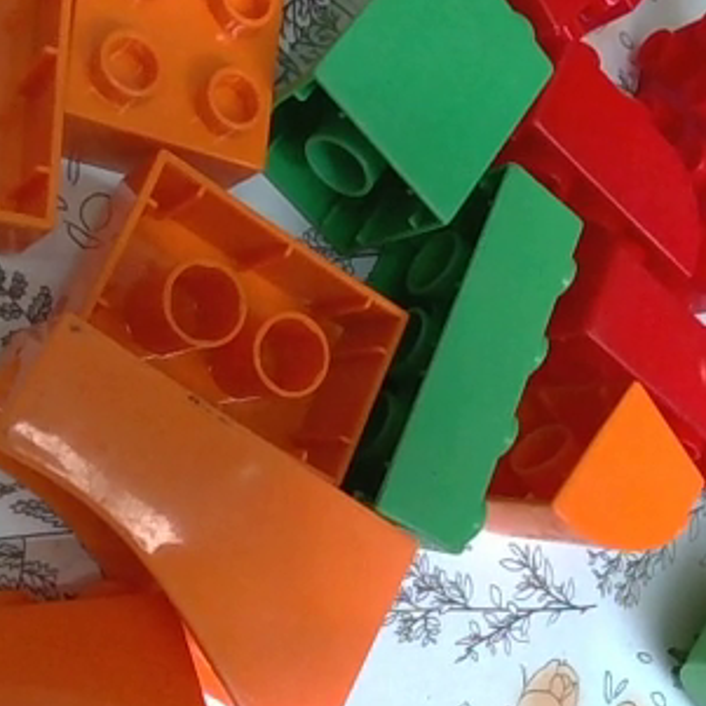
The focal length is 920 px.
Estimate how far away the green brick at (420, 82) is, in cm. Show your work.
True span: about 4.8 cm
Edges: (295, 208), (502, 1)
Apparent span = sqrt((502 - 295)^2 + (208 - 1)^2) = 293 px
Depth = focal length * true span / apparent span = 920 * 4.8 / 293 = 15.1 cm
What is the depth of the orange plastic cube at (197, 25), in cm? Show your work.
True span: about 3.1 cm
Edges: (75, 12), (277, 35)
Apparent span = sqrt((277 - 75)^2 + (35 - 12)^2) = 203 px
Depth = focal length * true span / apparent span = 920 * 3.1 / 203 = 14.0 cm
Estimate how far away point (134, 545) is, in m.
0.118
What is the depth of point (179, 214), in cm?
13.8
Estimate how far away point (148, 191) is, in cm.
12.7
